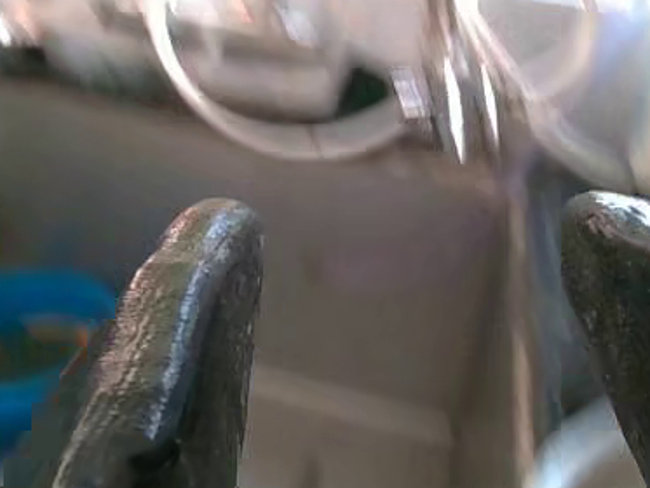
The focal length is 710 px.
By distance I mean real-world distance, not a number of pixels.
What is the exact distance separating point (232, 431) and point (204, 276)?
0.063ft

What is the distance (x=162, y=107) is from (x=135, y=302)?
506mm

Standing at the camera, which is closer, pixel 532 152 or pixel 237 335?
pixel 237 335

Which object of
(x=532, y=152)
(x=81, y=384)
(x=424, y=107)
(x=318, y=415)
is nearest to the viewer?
(x=81, y=384)

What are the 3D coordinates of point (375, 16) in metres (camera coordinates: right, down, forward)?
(0.040, -0.180, 0.531)

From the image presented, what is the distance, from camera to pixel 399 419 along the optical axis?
582 millimetres

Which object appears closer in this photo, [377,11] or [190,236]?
[190,236]

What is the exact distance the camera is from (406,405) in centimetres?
58.2

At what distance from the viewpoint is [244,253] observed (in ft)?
0.273

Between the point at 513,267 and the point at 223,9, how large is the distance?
333mm

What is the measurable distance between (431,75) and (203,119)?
234mm

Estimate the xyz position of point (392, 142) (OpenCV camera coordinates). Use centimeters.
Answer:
(5.2, -7.8, 52.4)

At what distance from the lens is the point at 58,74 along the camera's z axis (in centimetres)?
58.4

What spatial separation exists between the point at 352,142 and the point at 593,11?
0.195 metres

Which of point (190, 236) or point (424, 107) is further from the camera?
point (424, 107)

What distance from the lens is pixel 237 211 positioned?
0.090 m

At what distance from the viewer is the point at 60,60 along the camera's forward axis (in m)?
0.607

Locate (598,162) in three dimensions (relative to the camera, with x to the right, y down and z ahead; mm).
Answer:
(187, -55, 464)

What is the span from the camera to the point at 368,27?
53.6cm

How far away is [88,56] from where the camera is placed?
59.3 cm

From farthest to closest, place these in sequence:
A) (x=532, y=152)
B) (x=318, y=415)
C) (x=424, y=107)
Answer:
(x=318, y=415)
(x=532, y=152)
(x=424, y=107)

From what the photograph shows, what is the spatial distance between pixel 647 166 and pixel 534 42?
0.494ft

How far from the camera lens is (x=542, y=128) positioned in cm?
40.5
